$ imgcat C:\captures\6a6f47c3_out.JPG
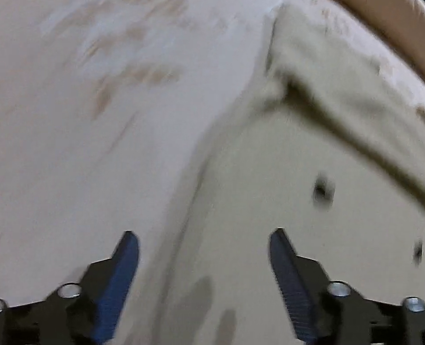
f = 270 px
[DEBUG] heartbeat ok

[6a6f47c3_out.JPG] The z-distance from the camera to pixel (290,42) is 30.2 centimetres.
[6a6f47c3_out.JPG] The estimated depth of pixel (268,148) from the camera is 22.8 centimetres.
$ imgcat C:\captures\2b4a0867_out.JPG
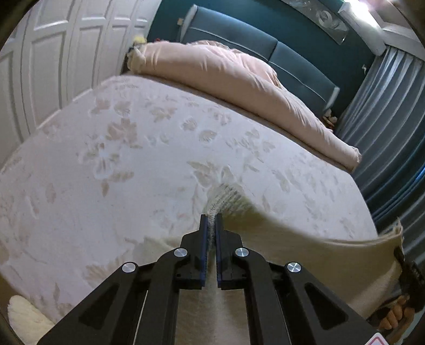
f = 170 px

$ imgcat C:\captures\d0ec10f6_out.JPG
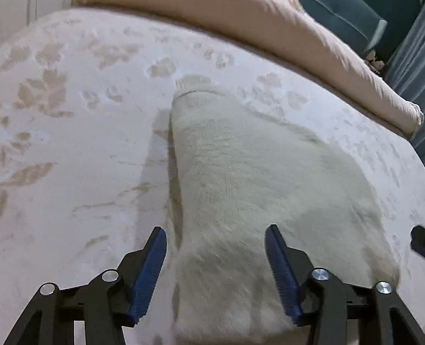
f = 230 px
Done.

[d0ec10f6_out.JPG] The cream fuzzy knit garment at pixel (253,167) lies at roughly 20.2 centimetres from the camera.
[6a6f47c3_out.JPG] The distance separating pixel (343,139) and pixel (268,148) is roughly 9.5 centimetres.
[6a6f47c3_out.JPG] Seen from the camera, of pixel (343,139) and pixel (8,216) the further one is pixel (343,139).
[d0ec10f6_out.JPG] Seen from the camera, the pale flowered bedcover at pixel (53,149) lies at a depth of 20.6 centimetres.
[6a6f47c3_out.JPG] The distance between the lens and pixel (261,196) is 20.3 centimetres.
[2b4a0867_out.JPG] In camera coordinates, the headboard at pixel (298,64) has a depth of 136.9 centimetres.
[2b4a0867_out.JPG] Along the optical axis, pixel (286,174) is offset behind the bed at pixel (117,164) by 24.6 centimetres.
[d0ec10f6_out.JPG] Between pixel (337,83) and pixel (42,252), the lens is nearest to pixel (42,252).
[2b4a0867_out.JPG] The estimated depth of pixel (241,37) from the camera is 125.5 centimetres.
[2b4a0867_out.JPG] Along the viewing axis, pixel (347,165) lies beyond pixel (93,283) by 88.9 centimetres.
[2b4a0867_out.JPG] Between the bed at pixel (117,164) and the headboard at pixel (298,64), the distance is 194.9 centimetres.
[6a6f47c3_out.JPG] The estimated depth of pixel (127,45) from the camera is 21.4 centimetres.
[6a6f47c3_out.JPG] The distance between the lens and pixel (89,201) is 15.1 centimetres.
